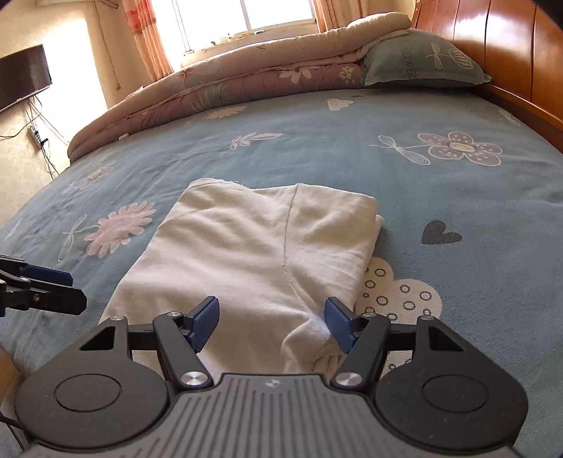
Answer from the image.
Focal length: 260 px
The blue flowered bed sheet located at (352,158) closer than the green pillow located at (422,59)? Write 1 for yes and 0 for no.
1

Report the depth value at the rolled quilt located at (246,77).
Its depth is about 851 mm.

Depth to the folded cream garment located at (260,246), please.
Estimated at 211 mm.

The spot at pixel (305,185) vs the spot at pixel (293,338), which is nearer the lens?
The spot at pixel (293,338), by the look of it.

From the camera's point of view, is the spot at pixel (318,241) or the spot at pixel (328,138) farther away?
It would be the spot at pixel (328,138).

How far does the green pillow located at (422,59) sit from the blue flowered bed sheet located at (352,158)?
It's about 588 mm.

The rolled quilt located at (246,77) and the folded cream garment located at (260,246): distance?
Roughly 901 mm in a straight line.

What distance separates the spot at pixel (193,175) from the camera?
Depth: 451 mm.

